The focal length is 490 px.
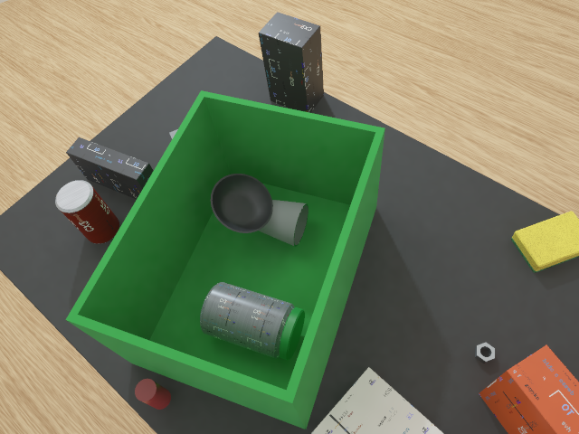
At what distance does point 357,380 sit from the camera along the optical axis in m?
0.725

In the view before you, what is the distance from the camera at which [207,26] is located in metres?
2.547

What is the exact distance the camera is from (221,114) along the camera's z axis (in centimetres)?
79.9

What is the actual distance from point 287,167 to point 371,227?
18.5 cm

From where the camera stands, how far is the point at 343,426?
2.281 feet

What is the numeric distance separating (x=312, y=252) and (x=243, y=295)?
16.8cm

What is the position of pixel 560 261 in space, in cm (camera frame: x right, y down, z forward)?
(44.2, 7.3, 79.6)

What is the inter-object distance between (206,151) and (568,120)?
178.0 centimetres

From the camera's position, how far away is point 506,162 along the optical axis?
194.5 centimetres

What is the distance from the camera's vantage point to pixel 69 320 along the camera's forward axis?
60.2 cm

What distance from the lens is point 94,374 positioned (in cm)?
167.0

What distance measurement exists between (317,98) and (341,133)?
0.318 m

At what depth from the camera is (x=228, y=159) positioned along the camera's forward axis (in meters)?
0.913

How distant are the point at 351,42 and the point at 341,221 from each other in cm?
174.3

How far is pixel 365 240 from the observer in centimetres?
84.6

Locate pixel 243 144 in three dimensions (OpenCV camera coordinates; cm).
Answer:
(-8.0, -12.7, 85.1)

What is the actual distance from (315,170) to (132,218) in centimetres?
32.4

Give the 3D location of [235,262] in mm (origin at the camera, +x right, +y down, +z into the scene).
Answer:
(-95, 81, 863)

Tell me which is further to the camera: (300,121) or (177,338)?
(177,338)
